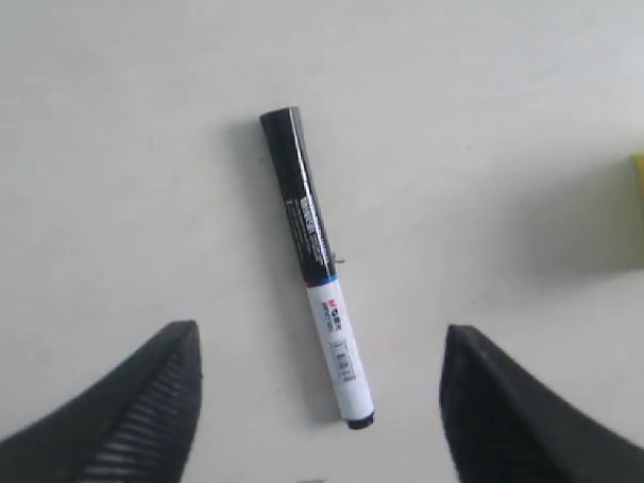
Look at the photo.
The camera is separated from pixel (576,398) by 0.264 metres.
From where the picture was taken, pixel (38,443) is about 0.071 metres away.
Judging by eye, pixel (613,455) is 0.071 metres from the camera.
The real-world distance between pixel (576,398) and pixel (613,455) is approximately 0.217 metres.
Pixel (204,338) has a depth from the camera of 0.234 metres.
The depth at pixel (54,467) is 0.065 metres.
